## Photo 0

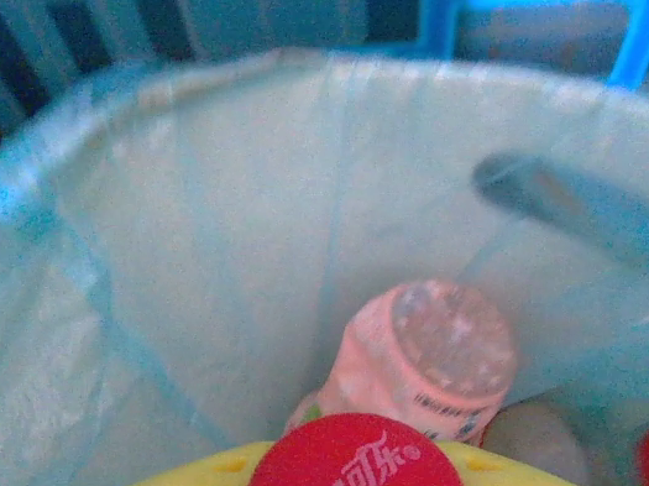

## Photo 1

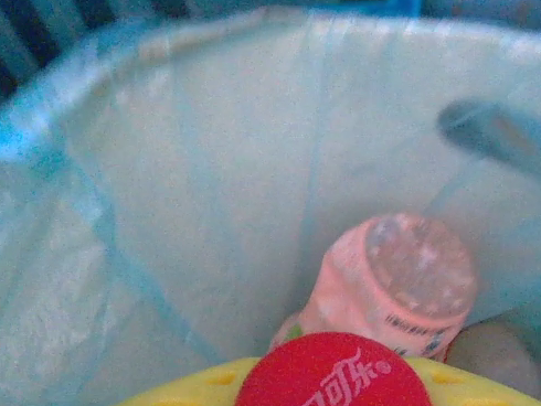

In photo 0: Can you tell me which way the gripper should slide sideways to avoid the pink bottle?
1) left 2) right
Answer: 1
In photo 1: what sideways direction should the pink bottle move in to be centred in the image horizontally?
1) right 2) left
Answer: 2
